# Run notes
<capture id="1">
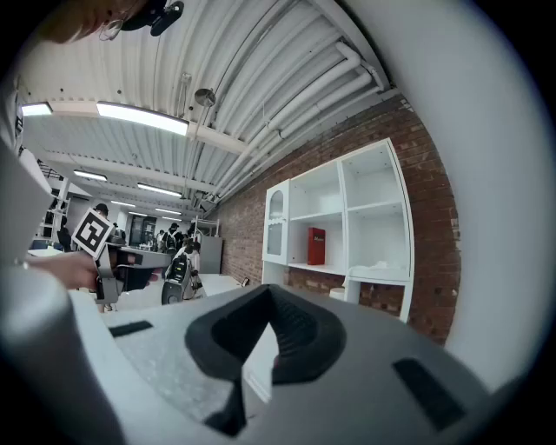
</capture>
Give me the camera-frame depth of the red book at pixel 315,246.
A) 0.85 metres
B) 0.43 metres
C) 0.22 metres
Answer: A
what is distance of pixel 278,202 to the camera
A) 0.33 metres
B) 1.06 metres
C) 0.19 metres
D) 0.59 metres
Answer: B
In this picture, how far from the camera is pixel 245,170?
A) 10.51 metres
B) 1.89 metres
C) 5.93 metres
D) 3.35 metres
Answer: B
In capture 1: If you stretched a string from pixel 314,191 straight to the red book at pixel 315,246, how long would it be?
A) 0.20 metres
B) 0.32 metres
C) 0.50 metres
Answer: C
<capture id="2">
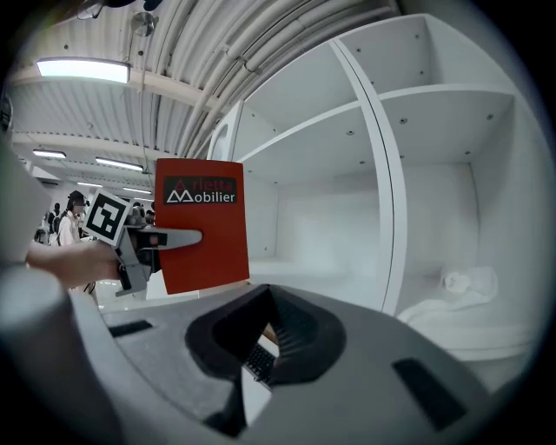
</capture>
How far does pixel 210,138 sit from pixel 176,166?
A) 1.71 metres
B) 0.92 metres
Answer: A
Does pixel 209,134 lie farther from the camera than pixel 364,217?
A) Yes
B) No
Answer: A
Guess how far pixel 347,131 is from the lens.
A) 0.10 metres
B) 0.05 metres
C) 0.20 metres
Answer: C
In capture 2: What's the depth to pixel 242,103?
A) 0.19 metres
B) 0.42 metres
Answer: B
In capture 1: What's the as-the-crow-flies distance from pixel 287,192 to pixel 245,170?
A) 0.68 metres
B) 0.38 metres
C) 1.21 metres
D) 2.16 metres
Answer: C
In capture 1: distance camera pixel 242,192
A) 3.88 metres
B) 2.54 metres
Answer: B
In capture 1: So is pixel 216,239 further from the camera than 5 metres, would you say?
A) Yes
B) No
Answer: B
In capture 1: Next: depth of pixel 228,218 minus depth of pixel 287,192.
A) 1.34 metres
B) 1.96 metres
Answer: B
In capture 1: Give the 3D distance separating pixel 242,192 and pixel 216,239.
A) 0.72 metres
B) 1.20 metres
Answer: B
